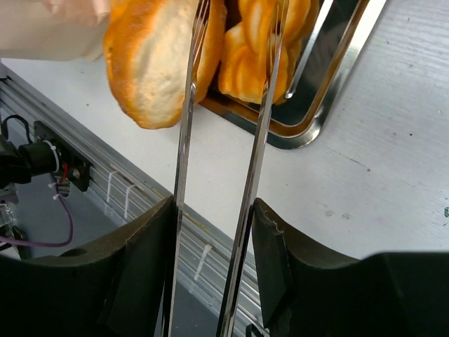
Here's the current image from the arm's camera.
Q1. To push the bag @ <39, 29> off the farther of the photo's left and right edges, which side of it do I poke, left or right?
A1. left

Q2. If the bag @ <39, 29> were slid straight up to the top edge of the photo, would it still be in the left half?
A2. yes

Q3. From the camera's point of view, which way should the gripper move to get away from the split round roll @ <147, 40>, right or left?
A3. right

